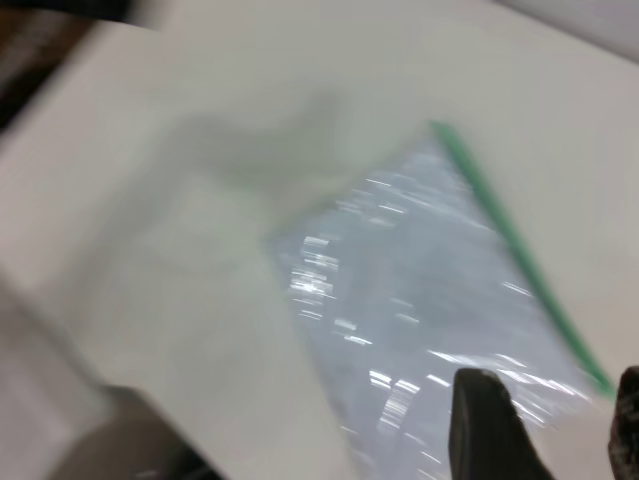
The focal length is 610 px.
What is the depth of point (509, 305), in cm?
58.6
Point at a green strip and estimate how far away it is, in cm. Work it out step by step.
Position in the image: (446, 135)
Endpoints: (439, 123), (609, 394)
Apparent size = √((609 − 439)² + (394 − 123)²) = 320 px
Actual size ≈ 31.9 cm
Depth = focal length × actual size ÷ apparent size = 610 × 31.9 ÷ 320 = 60.8 cm
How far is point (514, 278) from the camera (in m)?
0.593
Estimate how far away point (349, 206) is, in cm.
67.5
